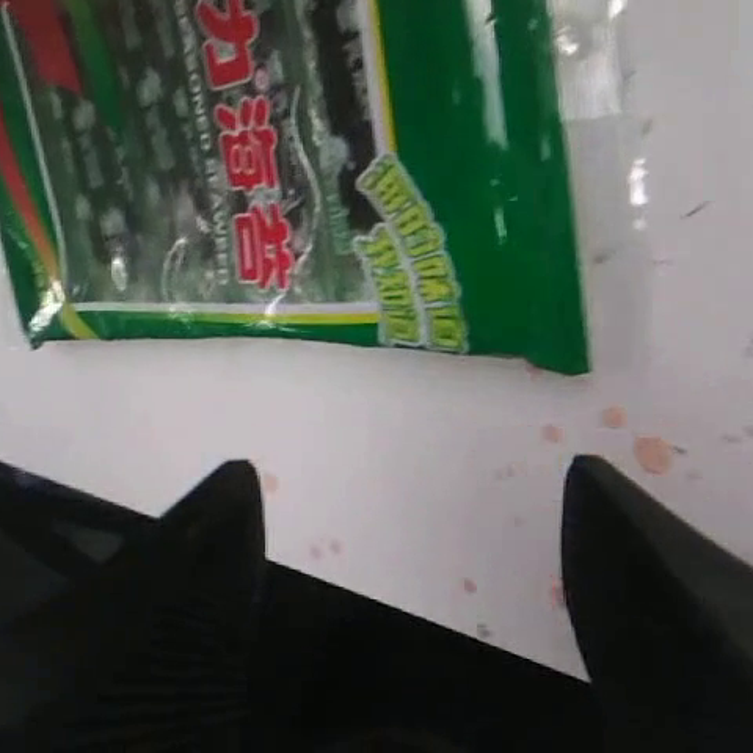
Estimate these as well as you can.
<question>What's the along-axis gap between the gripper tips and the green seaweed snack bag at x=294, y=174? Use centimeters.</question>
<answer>Approx. 13.0 centimeters.</answer>
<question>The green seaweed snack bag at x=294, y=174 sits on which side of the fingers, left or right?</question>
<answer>Left, I think.</answer>
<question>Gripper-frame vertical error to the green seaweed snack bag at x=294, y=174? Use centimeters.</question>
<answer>Offset is 4.1 centimeters up.</answer>
